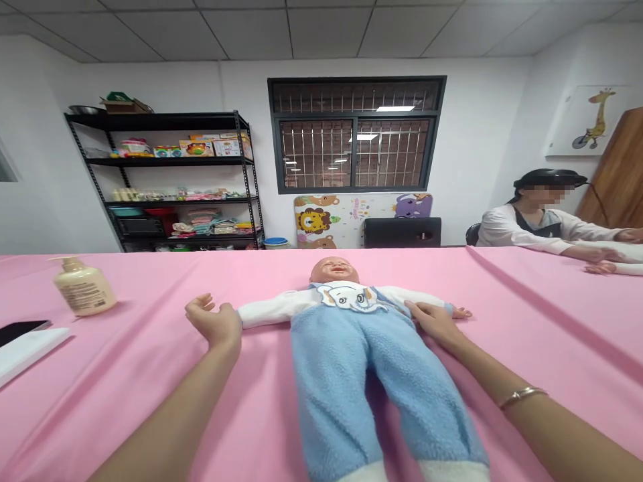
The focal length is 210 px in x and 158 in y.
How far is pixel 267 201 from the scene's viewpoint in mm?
2409

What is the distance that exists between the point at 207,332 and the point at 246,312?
9.9cm

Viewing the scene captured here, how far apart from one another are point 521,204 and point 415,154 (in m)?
1.715

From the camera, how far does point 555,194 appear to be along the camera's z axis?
1099 millimetres

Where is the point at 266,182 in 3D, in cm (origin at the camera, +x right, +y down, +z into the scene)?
(-63.0, -89.0, 240.7)

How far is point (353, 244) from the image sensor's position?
255.0 centimetres

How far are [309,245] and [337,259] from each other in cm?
199.1

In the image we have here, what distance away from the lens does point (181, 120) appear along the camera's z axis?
5.905 ft

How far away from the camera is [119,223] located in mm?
2341

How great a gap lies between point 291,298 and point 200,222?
2.406m

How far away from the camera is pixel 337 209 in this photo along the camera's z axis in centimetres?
239.7

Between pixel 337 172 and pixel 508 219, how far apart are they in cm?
187.3

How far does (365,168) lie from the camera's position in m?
2.759

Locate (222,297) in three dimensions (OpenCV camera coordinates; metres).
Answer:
(-0.235, 0.179, 0.500)

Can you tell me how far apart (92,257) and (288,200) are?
5.579 ft

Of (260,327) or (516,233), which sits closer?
(260,327)

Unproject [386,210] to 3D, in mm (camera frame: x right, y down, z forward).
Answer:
(755, -475, 2522)

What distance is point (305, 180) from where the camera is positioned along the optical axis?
2560mm

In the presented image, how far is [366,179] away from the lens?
2.770m
